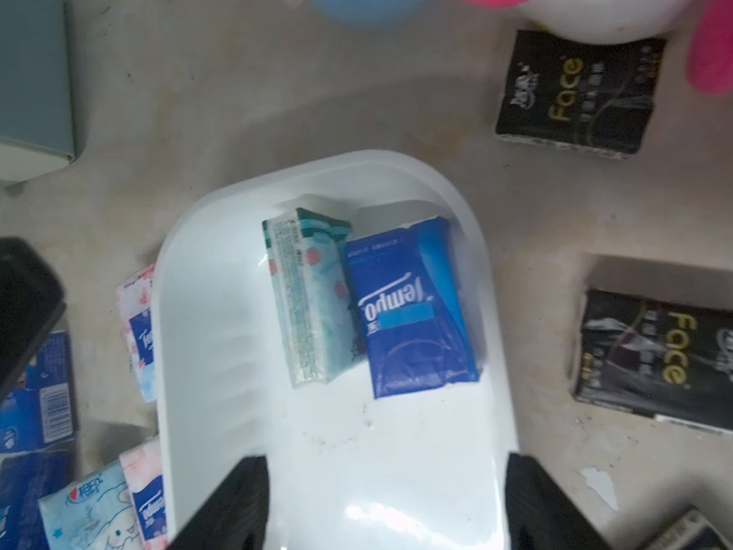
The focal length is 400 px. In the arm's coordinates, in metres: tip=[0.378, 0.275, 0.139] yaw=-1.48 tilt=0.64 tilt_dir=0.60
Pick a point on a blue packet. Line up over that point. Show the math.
Blue packet: pixel (422, 356)
Spot straight below the gripper: (437, 396)
Gap right in the image ≈ -0.006 m
Gap up in the image ≈ 0.016 m
Image right, in the arm's axes = (cos(yaw), sin(yaw)) = (cos(-1.48), sin(-1.48)) = (0.091, -0.996)
Image up, in the arm's axes = (-sin(yaw), cos(yaw)) = (0.996, 0.091)
Move = gap right * image right + gap up * image up = -0.006 * (0.091, -0.996) + 0.016 * (0.996, 0.091) = (0.015, 0.007) m
Target = tip + move = (0.378, 0.275) + (0.015, 0.007) = (0.393, 0.282) m
Length of the move = sqrt(0.015^2 + 0.007^2) = 0.017 m
Lined up before the move (within 0.02 m)? 0.017 < 0.02, so yes
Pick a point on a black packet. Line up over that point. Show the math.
Black packet: pixel (578, 90)
Spot straight below the gripper: (437, 396)
Gap right in the image ≈ 0.060 m
Gap up in the image ≈ 0.123 m
Image right, in the arm's axes = (cos(yaw), sin(yaw)) = (cos(-1.48), sin(-1.48)) = (0.091, -0.996)
Image up, in the arm's axes = (-sin(yaw), cos(yaw)) = (0.996, 0.091)
Move = gap right * image right + gap up * image up = 0.060 * (0.091, -0.996) + 0.123 * (0.996, 0.091) = (0.128, -0.049) m
Target = tip + move = (0.378, 0.275) + (0.128, -0.049) = (0.506, 0.226) m
Length of the move = sqrt(0.128^2 + (-0.049)^2) = 0.137 m
Lined up before the move (within 0.02 m)? 0.137 >= 0.02, so no
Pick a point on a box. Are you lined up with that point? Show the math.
Box: pixel (33, 421)
Spot straight below the gripper: (437, 396)
Gap right in the image ≈ -0.281 m
Gap up in the image ≈ -0.044 m
Image right, in the arm's axes = (cos(yaw), sin(yaw)) = (cos(-1.48), sin(-1.48)) = (0.091, -0.996)
Image up, in the arm's axes = (-sin(yaw), cos(yaw)) = (0.996, 0.091)
Move = gap right * image right + gap up * image up = -0.281 * (0.091, -0.996) + (-0.044) * (0.996, 0.091) = (-0.069, 0.276) m
Target = tip + move = (0.378, 0.275) + (-0.069, 0.276) = (0.309, 0.551) m
Length of the move = sqrt((-0.069)^2 + 0.276^2) = 0.284 m
Lined up (within 0.02 m)? 0.284 >= 0.02, so no
